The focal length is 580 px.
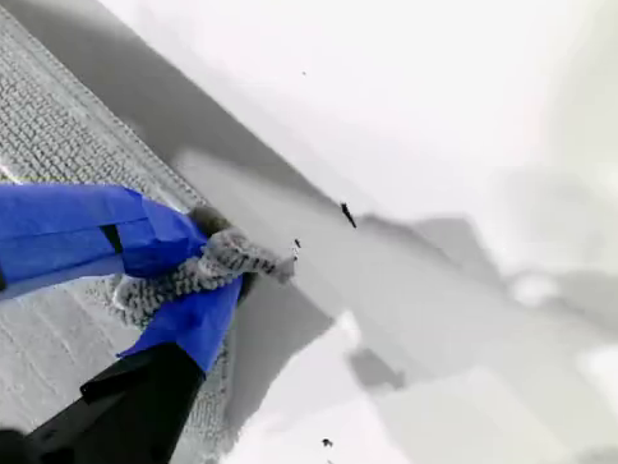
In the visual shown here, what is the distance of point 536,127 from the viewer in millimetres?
138

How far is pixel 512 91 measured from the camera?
0.139 metres

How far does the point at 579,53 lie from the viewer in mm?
130

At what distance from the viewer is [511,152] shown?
0.468ft

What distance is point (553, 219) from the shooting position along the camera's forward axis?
0.468ft

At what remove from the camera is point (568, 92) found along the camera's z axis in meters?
0.134

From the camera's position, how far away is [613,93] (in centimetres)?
13.0

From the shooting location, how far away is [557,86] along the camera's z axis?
134mm

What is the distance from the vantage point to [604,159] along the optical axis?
135mm
